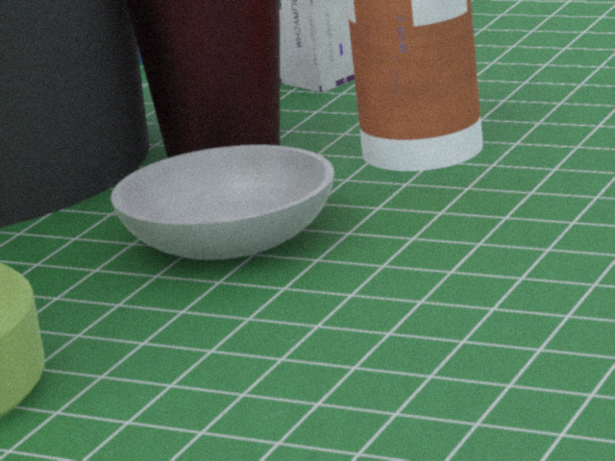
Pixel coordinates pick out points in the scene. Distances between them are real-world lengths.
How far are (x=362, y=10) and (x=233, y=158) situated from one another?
89mm

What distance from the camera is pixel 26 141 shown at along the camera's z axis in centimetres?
88.5

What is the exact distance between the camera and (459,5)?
88.5 cm

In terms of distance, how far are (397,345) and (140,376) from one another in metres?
0.095

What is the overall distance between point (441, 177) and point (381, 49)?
0.064 meters

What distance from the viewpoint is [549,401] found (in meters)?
0.671

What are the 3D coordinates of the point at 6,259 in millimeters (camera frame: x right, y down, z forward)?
(-130, 13, 854)

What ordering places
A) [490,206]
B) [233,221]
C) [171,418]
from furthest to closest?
1. [490,206]
2. [233,221]
3. [171,418]

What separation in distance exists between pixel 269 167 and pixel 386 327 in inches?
5.99

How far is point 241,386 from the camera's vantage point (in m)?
0.709

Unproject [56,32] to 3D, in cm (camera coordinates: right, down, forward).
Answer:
(-11.2, -8.9, 88.2)

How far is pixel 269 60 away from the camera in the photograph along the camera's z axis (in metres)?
0.913

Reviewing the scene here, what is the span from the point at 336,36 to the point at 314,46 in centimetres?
1.5

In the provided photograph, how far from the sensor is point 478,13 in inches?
44.96

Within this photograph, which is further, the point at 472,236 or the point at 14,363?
the point at 472,236

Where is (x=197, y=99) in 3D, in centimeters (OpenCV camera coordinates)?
(-5.1, -6.0, 90.5)

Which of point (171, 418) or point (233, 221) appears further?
point (233, 221)

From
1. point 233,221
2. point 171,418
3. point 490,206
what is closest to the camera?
point 171,418

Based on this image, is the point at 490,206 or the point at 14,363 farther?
the point at 490,206

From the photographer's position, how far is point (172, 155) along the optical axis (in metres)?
0.930

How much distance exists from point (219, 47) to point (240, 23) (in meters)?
0.014

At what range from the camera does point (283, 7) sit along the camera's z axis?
40.54 inches

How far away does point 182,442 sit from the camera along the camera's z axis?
67.3 centimetres
